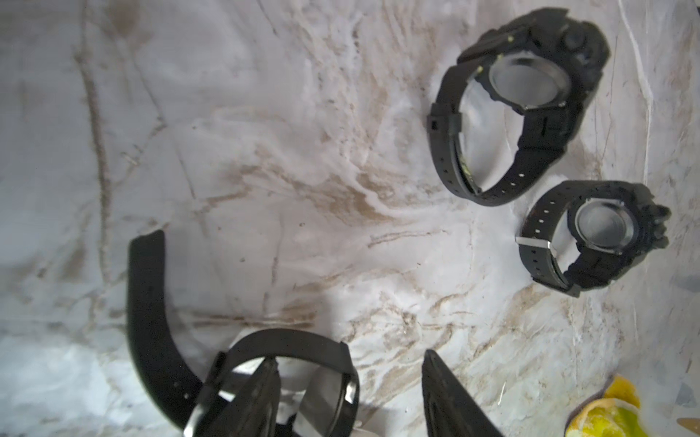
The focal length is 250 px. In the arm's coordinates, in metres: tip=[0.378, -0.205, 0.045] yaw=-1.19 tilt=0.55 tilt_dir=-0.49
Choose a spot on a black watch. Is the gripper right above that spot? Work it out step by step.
Black watch: pixel (536, 62)
Where the gripper would land: (319, 327)
Offset right in the image ≈ 0.095 m
Offset up in the image ≈ 0.118 m
Image right, in the arm's axes = (cos(yaw), sin(yaw)) = (cos(-1.19), sin(-1.19)) = (0.372, -0.928)
Image up, in the arm's axes = (-sin(yaw), cos(yaw)) = (0.928, 0.372)
Move = offset right × image right + offset up × image up = 0.095 × (0.372, -0.928) + 0.118 × (0.928, 0.372) = (0.145, -0.044) m
Target = tip + move = (0.378, -0.205) + (0.145, -0.044) = (0.523, -0.249) m
Length of the move = √(0.145² + (-0.044)²) = 0.152 m
Lined up (within 0.02 m)? 0.152 ≥ 0.02, so no
